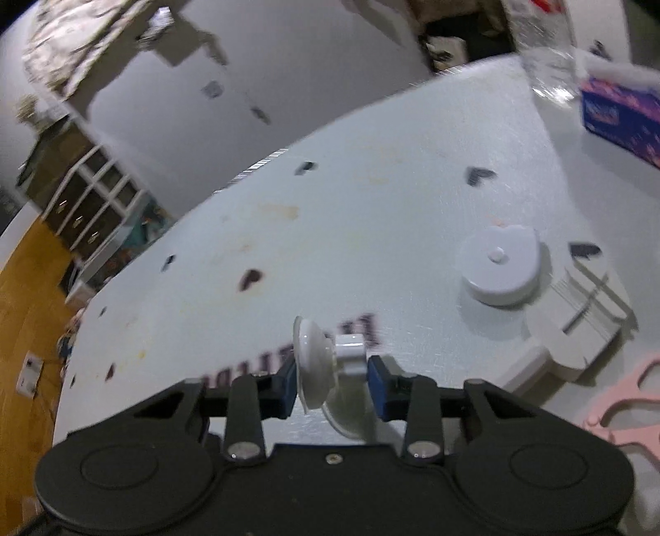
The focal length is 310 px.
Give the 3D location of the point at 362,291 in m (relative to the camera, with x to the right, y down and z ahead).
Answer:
(0.018, 0.004, 0.221)

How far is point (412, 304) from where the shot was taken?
0.195 meters

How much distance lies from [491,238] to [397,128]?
0.227 metres

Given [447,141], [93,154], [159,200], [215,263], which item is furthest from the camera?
[159,200]

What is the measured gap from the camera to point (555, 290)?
0.451 feet

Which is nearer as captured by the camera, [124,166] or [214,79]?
[214,79]

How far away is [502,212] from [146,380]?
39.2 centimetres

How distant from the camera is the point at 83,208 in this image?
0.788m

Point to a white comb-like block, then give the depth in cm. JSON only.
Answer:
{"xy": [578, 326], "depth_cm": 11.7}

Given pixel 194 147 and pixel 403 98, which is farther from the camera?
pixel 194 147

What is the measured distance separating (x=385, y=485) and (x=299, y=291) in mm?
213

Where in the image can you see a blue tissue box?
(623, 116)

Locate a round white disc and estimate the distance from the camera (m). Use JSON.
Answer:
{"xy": [501, 266], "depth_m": 0.160}

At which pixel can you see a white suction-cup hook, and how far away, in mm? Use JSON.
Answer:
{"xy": [316, 365], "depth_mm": 124}

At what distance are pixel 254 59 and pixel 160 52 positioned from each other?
13.03 inches

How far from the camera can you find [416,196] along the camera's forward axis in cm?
25.1

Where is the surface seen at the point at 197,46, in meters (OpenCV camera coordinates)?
(-0.443, -0.759, 0.677)

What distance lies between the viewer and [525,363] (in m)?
0.118

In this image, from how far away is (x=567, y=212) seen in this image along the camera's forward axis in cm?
16.9

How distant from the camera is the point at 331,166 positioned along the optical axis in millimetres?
347

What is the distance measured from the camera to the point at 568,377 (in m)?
0.114
